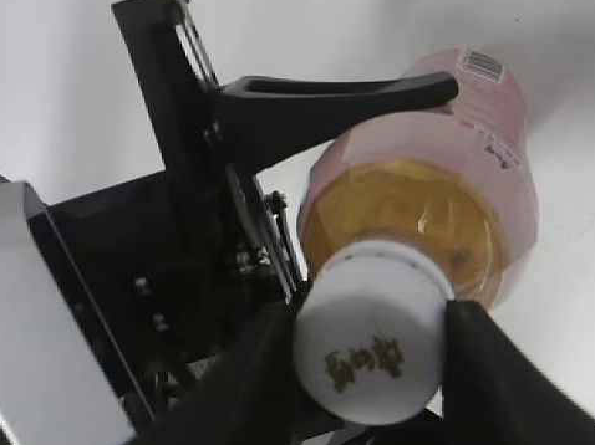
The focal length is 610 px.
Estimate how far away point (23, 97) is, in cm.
46.1
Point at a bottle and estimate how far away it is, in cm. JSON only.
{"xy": [417, 218], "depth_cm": 13.0}
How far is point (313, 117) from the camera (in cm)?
16.5
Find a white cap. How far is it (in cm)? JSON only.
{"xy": [370, 320], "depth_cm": 9.5}
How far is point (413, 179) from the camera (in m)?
0.131
